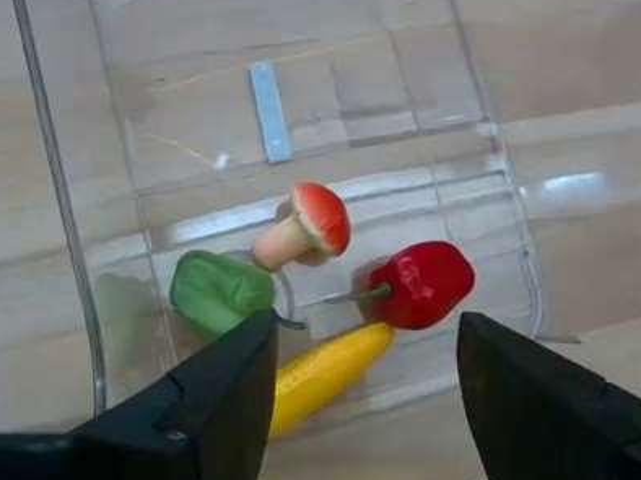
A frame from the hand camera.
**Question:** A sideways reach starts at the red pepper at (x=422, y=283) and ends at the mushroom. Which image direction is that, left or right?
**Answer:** Left

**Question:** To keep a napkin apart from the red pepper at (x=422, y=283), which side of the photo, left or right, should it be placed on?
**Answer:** Left

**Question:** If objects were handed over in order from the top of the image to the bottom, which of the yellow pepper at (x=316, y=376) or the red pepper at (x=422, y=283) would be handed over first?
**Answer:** The red pepper

